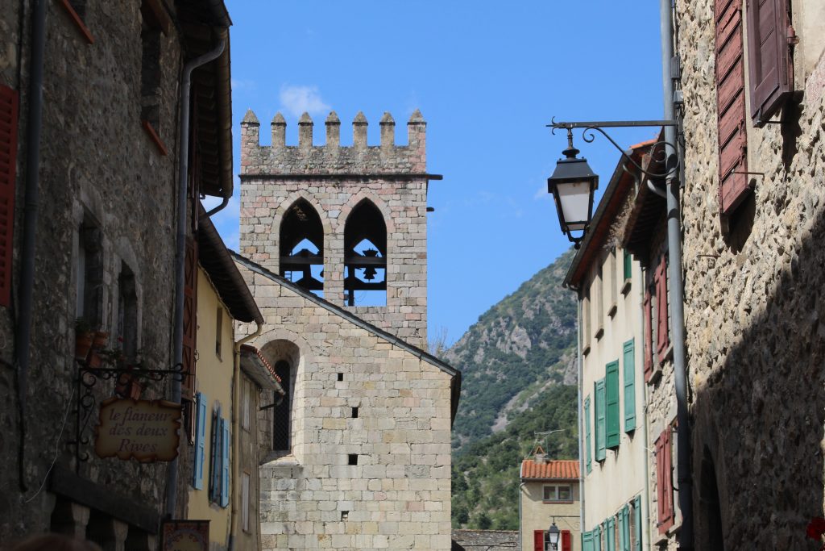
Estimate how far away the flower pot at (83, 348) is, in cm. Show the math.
Edge pixels: (84, 331), (83, 361)
Physical size ≈ 18.2 cm
Size in the image = √((84 − 83)² + (361 − 331)²) = 30 px
Focal length ≈ 1930 px
Depth = focal length × physical size / size in the image = 1930 × 18.2 / 30 = 1170.9 cm
